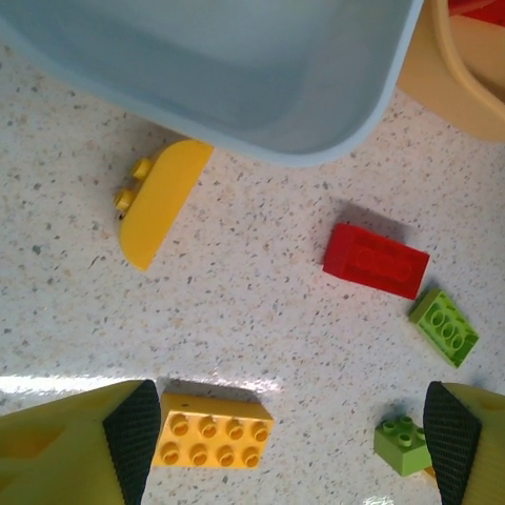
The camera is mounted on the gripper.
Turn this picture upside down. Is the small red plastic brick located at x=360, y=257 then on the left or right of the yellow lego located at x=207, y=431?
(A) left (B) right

(A) left

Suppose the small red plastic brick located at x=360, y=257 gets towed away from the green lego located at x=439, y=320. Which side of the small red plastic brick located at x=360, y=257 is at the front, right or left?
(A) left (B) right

(A) left

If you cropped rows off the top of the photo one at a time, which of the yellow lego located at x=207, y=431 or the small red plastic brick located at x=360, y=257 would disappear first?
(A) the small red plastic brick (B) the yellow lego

(A) the small red plastic brick

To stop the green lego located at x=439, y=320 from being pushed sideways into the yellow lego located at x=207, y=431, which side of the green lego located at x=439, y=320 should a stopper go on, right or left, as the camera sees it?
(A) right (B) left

(B) left

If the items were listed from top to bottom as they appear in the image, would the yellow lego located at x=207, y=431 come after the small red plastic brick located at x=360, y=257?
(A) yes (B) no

(A) yes

